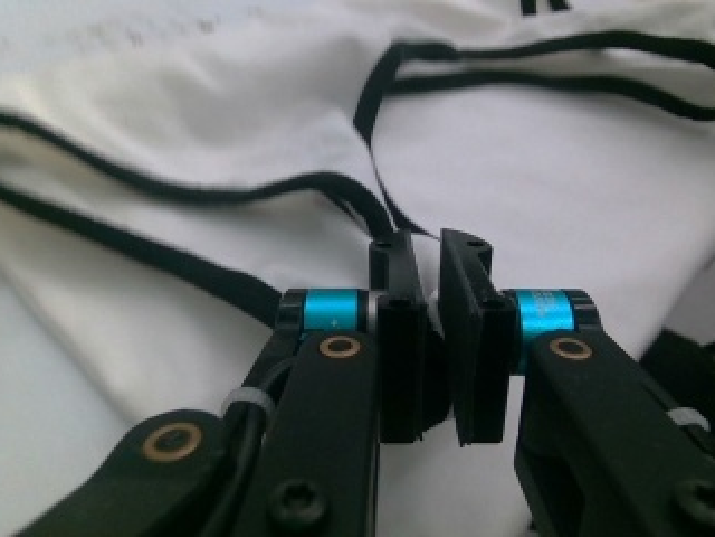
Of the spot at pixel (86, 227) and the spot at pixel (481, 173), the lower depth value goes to the spot at pixel (86, 227).
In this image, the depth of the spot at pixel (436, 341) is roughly 9.6 cm.
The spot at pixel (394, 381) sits 8.1 cm from the camera.
